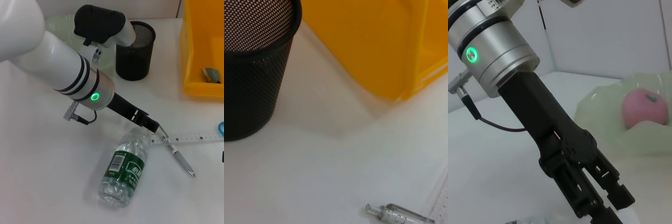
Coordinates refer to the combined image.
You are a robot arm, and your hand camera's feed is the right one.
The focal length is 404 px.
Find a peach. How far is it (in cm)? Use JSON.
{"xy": [645, 107], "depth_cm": 54.9}
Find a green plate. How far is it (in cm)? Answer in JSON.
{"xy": [600, 114], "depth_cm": 59.3}
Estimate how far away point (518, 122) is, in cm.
76.3
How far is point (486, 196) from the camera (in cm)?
51.3
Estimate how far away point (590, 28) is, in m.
0.87
